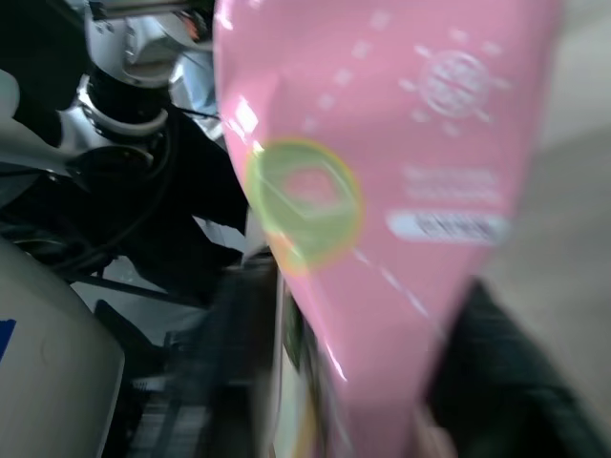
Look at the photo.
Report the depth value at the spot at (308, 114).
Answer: Looks like 64 mm.
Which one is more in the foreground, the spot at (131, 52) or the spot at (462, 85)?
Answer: It's the spot at (462, 85).
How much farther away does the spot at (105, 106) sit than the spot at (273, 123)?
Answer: Around 230 mm deeper.
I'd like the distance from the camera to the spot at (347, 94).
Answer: The camera is 64 mm from the spot at (347, 94).
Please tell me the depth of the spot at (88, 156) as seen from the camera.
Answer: I'd say 315 mm.
